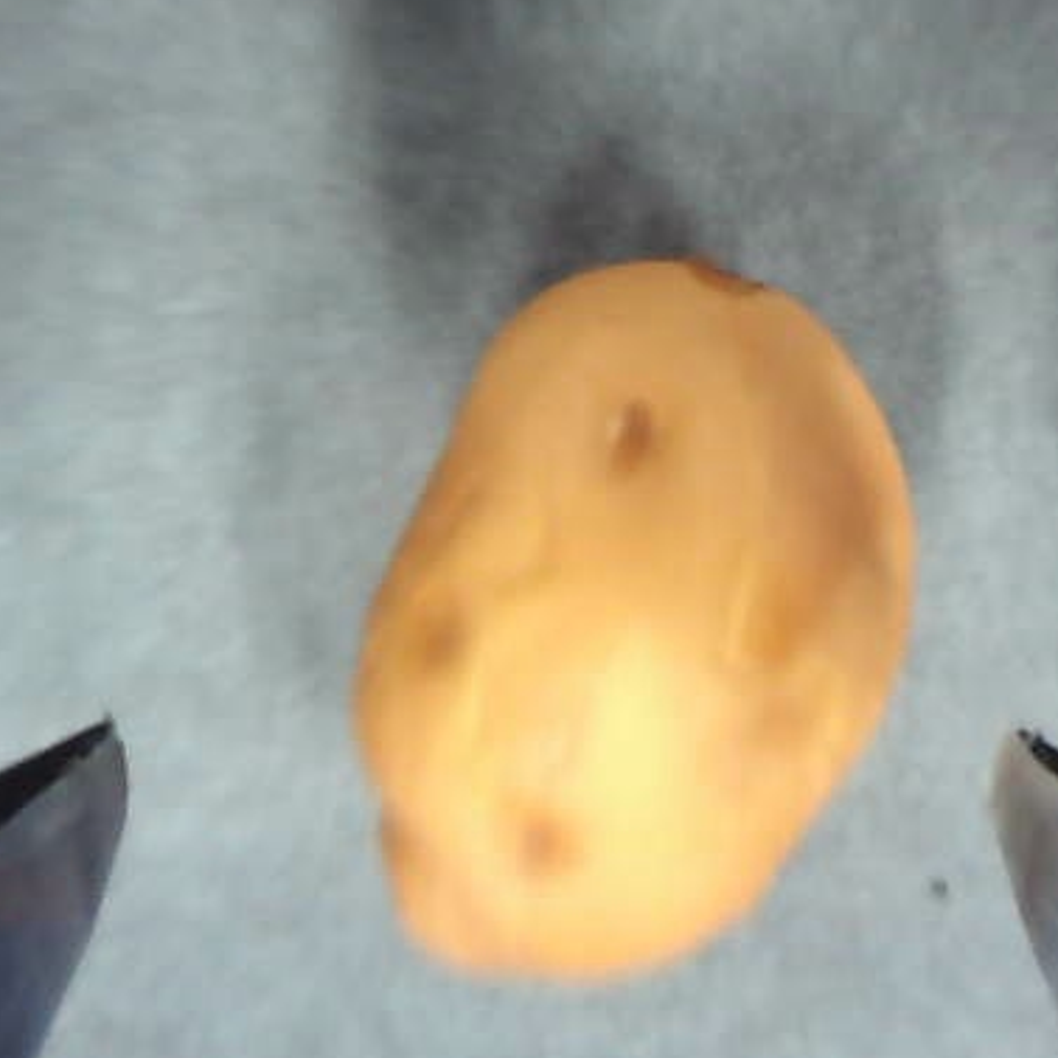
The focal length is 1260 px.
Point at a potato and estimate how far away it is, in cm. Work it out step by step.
Pixel: (638, 621)
Edge pixels: (486, 972), (788, 298)
Apparent size = sqrt((788 - 486)^2 + (972 - 298)^2) = 739 px
True size: about 9.2 cm
Depth = focal length * true size / apparent size = 1260 * 9.2 / 739 = 15.7 cm
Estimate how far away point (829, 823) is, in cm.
21.0
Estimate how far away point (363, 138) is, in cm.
18.8
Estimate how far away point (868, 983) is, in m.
0.219
